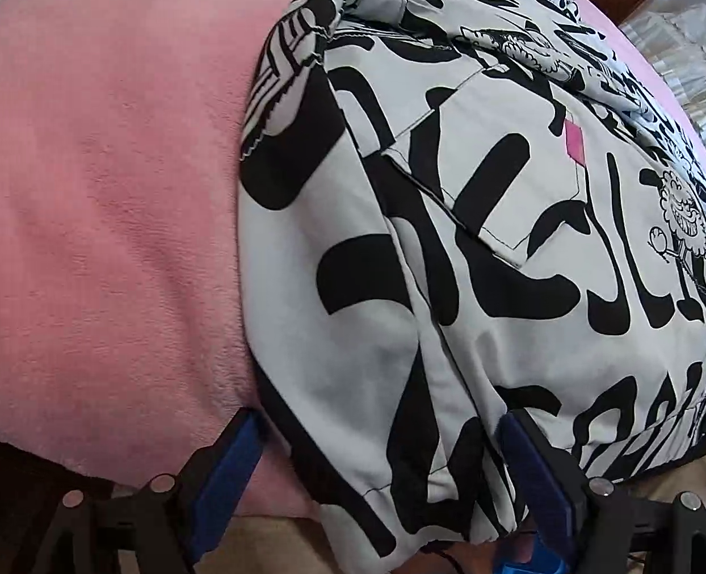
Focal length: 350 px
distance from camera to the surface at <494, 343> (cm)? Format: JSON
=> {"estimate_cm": 10.1}
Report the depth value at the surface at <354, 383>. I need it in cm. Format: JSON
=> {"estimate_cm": 9.6}
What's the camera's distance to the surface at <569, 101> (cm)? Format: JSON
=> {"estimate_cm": 17.5}
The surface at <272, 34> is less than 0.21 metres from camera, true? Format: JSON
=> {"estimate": true}
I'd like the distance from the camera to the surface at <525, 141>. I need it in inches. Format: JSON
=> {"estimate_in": 5.7}
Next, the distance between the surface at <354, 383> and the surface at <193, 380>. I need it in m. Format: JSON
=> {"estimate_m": 0.049}
